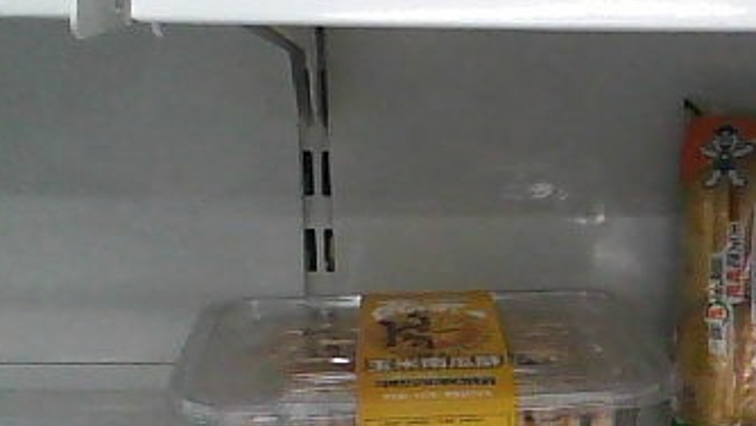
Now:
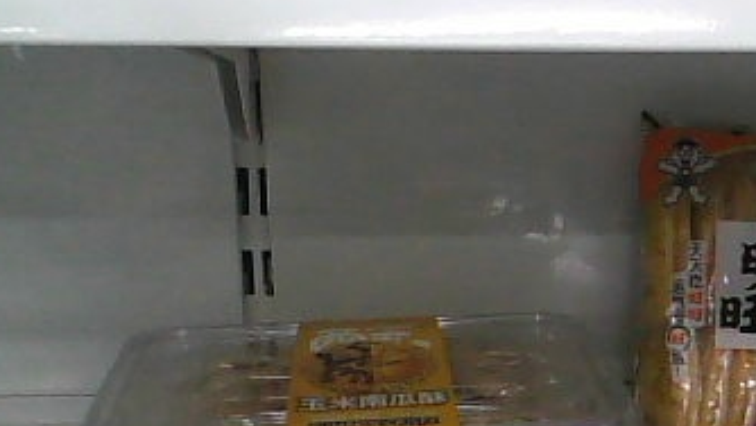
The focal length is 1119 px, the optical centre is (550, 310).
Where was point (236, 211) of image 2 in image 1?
[301, 192]
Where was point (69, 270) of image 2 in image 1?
[145, 245]
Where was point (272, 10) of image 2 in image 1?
out of view
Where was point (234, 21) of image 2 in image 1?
[345, 3]
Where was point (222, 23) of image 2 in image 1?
[335, 5]
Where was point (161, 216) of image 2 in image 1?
[232, 195]
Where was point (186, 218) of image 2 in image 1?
[255, 197]
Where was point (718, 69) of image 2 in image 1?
out of view
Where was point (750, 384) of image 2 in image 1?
out of view
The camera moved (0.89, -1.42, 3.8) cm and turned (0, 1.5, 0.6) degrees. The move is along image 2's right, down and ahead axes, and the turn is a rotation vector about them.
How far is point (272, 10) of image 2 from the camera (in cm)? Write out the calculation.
Match in image 1: out of view, so can't triangulate
Depth by eye ≈ 25.1 cm
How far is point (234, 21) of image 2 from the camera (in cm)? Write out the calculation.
Match in image 1: (345, 3)
Lens distortion: small
With the camera's turn undone = (345, 3) rotated by (0, -1.5, -0.6) degrees = (311, 4)
Shift in x = 311 − 234 = 77 px
Pixels from centre = 311 − 550 = -239 px
Depth = (focal length × move right − pixels from centre × move ahead) / shift = (1119 × 0.89 − (-239) × 3.8) / 77 = (995.91 − (-908.2)) / 77 = 1904.11 / 77 = 24.7 cm
